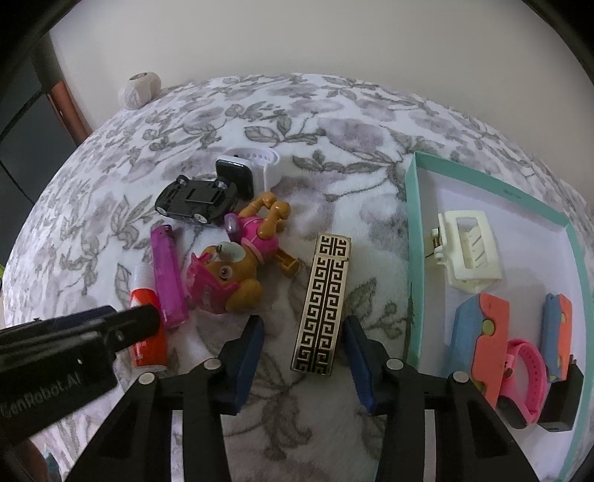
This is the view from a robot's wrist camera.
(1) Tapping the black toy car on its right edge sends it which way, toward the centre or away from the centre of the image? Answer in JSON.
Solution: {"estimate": "away from the centre"}
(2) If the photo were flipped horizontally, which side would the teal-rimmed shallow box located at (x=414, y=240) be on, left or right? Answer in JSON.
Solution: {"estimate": "left"}
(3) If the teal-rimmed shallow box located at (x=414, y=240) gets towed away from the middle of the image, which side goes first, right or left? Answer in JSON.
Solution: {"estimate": "right"}
